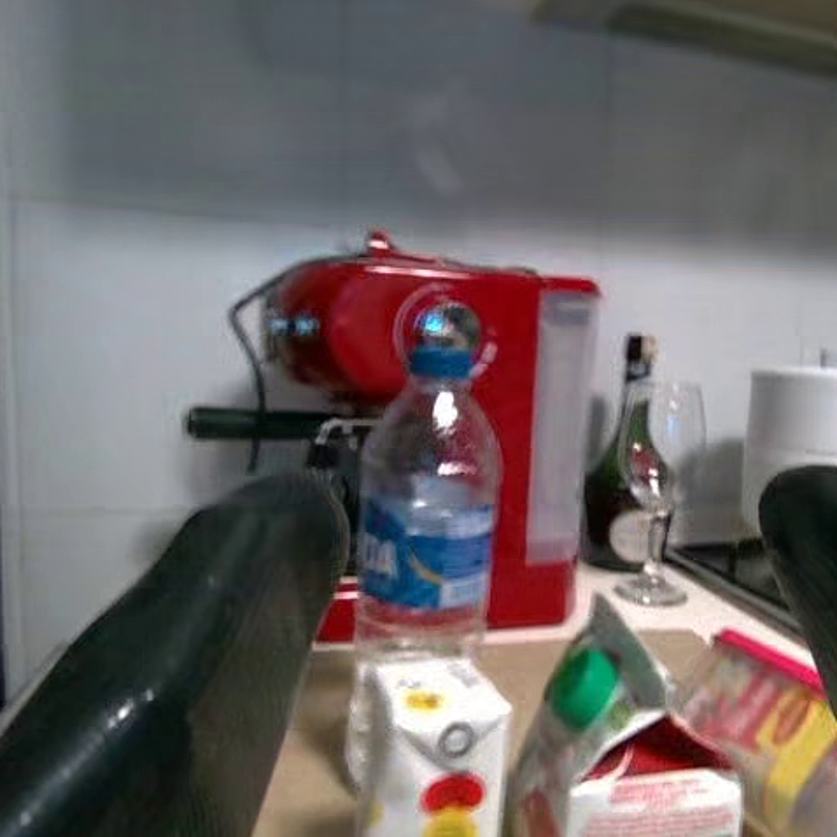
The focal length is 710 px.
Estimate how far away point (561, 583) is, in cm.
55.2
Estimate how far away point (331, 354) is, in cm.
48.4
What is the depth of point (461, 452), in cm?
30.6
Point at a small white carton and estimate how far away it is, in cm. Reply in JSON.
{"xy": [428, 738], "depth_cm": 21.5}
